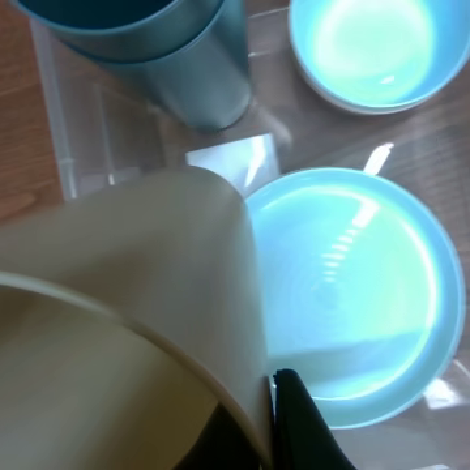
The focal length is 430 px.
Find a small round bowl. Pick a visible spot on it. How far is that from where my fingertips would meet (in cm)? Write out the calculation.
Where the fingertips would meet: at (266, 386), depth ≈ 9.5 cm
Small round bowl: at (360, 265), depth ≈ 32.4 cm
Ahead = object depth - fingertip depth = 32.4 - 9.5 = 22.9 cm
Right of the fingertips ≈ 6.9 cm
Down from the fingertips ≈ -1.1 cm
Straight-line distance = √(ahead² + right² + down²) = √(22.9² + 6.9² + (-1.1)²) = 23.9 cm
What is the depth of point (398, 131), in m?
0.34
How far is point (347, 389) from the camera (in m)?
0.32
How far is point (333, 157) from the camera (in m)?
0.34
